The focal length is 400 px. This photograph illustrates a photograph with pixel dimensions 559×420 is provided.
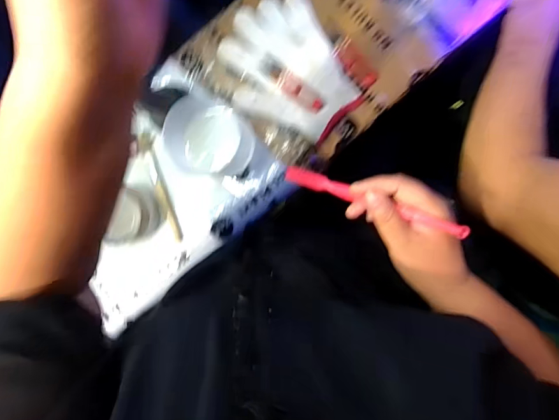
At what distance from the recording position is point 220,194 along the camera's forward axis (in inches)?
21.62

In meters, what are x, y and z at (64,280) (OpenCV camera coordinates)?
(-0.150, 0.049, 0.274)

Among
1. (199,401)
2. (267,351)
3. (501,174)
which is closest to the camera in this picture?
(199,401)

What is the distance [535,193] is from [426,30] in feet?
0.86

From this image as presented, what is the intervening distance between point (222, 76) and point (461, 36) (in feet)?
1.02

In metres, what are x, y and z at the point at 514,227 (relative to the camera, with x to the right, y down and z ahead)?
(0.228, 0.017, 0.393)

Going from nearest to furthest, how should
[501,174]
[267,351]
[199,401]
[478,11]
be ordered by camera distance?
[199,401], [267,351], [501,174], [478,11]

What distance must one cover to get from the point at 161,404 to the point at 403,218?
0.24 metres

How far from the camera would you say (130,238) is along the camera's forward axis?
52.4cm

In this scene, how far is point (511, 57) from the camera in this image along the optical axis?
0.46 metres

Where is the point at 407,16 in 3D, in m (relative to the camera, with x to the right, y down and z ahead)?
(0.164, -0.248, 0.518)

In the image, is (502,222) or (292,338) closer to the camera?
(292,338)

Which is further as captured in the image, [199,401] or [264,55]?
[264,55]

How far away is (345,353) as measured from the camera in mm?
273

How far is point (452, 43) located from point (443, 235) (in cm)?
29.4

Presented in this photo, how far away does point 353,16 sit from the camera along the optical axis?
523 millimetres

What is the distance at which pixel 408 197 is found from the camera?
1.165 ft

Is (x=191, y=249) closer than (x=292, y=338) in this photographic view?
No

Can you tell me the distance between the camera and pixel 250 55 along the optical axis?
1.771ft

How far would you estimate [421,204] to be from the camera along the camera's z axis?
13.81 inches

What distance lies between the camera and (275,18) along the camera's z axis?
53.3cm

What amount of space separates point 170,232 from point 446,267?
0.37 m

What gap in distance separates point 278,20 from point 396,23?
0.502 ft
